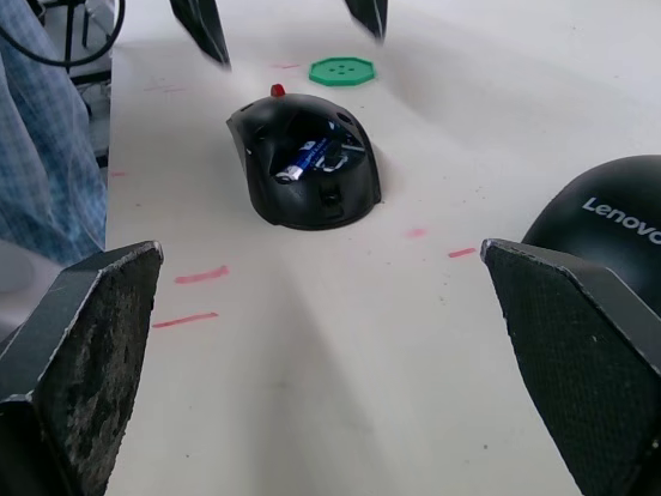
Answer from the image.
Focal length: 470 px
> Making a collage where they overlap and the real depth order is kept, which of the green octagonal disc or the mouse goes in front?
the mouse
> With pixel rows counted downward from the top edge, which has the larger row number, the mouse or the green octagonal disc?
the mouse
